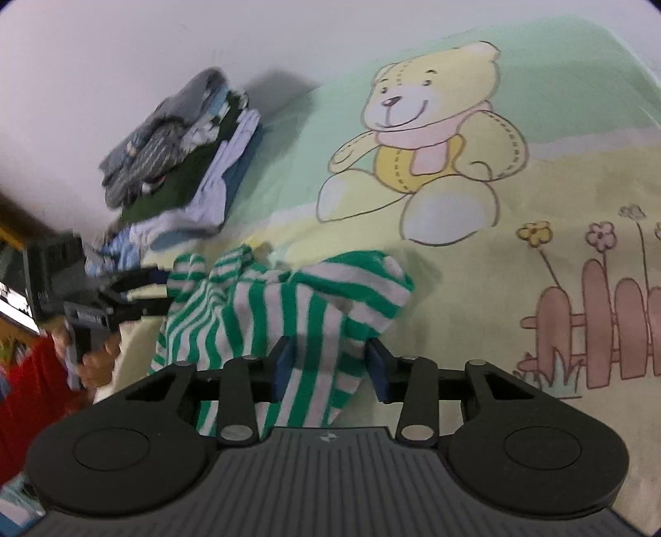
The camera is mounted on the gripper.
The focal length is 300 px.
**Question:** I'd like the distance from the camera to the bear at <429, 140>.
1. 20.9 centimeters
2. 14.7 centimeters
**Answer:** 1

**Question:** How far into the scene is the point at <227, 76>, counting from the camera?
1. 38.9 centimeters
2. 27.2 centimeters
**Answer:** 1

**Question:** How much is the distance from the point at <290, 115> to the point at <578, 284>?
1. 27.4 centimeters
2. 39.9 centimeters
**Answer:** 2

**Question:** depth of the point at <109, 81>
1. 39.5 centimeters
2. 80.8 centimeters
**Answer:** 1

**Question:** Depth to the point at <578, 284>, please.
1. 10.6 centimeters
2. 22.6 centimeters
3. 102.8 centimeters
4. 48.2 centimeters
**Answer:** 1

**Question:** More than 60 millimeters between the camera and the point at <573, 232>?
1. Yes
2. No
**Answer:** 1

